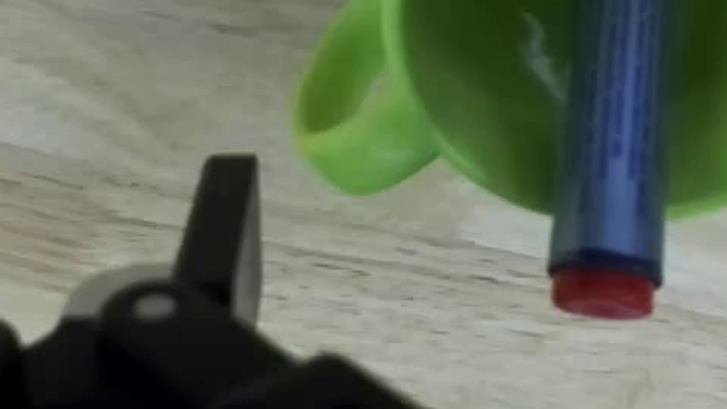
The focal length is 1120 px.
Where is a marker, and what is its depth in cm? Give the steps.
Location: (620, 45)
Endpoints: (574, 44), (667, 49)
Apparent size = √((667 − 574)² + (49 − 44)²) = 93 px
Actual size ≈ 1.6 cm
Depth = focal length × actual size ÷ apparent size = 1120 × 1.6 ÷ 93 = 19.3 cm
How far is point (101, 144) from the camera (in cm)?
31.7
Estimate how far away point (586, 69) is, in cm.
20.1
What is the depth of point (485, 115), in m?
0.212
